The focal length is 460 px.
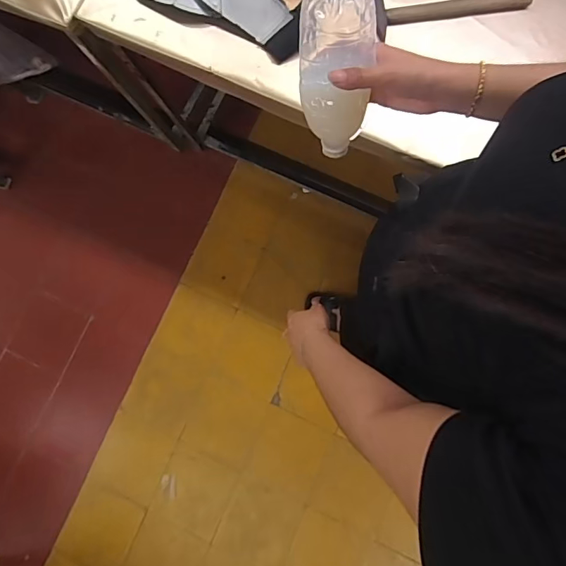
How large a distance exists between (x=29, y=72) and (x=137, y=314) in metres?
0.77

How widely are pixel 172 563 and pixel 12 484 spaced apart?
0.49m

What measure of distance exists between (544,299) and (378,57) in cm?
32.3

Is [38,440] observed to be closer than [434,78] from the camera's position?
No

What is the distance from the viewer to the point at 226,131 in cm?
138.2

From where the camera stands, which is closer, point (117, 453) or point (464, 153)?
point (464, 153)

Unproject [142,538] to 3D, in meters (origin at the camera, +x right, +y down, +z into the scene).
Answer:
(-0.377, 0.660, 1.391)

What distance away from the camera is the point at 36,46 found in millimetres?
1056

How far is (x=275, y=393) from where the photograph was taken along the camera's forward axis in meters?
1.42

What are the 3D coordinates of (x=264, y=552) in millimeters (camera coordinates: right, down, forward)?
(-50, 697, 1391)

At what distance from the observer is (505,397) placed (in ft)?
0.73

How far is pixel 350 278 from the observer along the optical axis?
1401mm

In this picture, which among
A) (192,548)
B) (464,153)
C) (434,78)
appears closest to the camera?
(434,78)

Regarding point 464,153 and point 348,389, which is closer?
point 348,389

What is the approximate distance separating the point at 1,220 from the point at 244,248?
2.521 feet

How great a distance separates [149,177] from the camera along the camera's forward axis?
4.831ft

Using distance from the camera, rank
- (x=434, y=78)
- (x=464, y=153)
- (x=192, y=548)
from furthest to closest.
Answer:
1. (x=192, y=548)
2. (x=464, y=153)
3. (x=434, y=78)

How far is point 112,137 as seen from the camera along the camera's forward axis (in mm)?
1401

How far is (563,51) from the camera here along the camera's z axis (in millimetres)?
670

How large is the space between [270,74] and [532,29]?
0.42 m

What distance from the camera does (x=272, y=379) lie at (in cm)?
141.7

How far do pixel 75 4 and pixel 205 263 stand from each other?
2.589 feet

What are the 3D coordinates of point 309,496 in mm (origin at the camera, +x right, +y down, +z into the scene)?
(73, 561, 1394)
